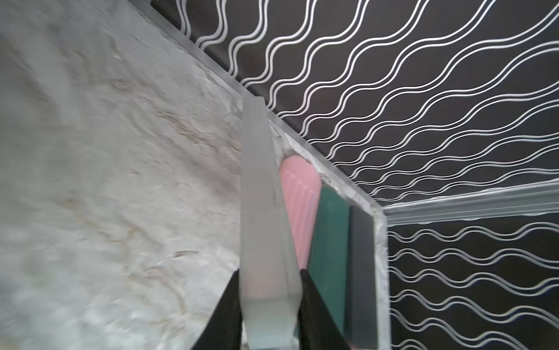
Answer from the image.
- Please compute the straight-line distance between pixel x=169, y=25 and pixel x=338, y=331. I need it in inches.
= 13.2
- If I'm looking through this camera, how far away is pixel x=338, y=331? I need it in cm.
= 6.4
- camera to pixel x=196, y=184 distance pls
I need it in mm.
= 217
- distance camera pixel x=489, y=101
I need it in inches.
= 10.4
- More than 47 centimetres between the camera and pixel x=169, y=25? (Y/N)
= N
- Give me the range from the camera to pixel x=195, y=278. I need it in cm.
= 19.4
